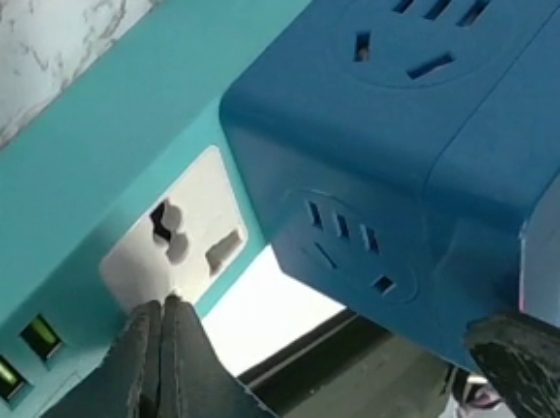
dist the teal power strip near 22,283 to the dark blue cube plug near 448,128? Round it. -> 3 inches
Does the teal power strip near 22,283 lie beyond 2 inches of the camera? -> Yes
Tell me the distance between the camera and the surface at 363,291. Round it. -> 6 inches
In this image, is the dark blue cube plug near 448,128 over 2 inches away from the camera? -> Yes
